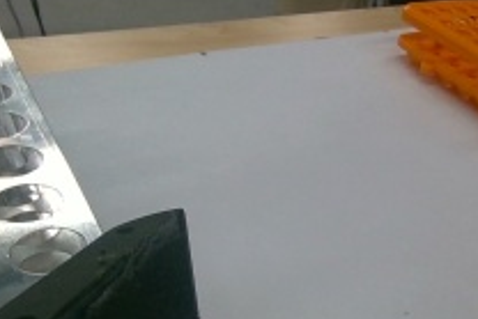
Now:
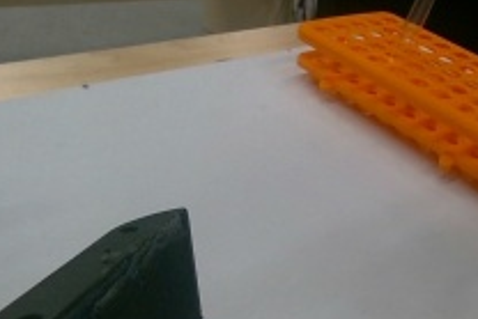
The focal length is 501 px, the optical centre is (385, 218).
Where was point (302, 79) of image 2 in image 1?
[401, 60]
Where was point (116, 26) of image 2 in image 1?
[194, 5]
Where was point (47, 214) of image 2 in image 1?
[179, 167]
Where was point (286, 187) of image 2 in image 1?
[392, 161]
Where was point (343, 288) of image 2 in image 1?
[452, 261]
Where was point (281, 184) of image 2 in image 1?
[387, 158]
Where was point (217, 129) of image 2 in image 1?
[324, 102]
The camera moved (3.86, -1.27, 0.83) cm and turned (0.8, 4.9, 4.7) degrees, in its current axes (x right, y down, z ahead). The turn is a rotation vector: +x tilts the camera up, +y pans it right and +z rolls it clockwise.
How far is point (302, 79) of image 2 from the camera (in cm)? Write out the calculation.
Match in image 1: (401, 60)
Lens distortion: small
With the camera's turn undone = (401, 60) rotated by (-0.8, -4.9, -4.7) degrees = (345, 68)
Disparity in x = 345 - 302 = 43 px
Pixels from centre = 345 - 385 = -40 px
Depth = (focal length * move right - pixels from centre * move ahead) / disparity = (501 * 3.86 - (-40) * 0.83) / 43 = (1933.86 - (-33.2)) / 43 = 1967.06 / 43 = 45.7 cm
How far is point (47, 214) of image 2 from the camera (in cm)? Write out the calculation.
Match in image 1: (179, 167)
Lens distortion: small
With the camera's turn undone = (179, 167) rotated by (-0.8, -4.9, -4.7) degrees = (124, 192)
Disparity in x = 124 - 47 = 77 px
Pixels from centre = 124 - 385 = -261 px
Depth = (focal length * move right - pixels from centre * move ahead) / disparity = (501 * 3.86 - (-261) * 0.83) / 77 = (1933.86 - (-216.63)) / 77 = 2150.49 / 77 = 27.9 cm
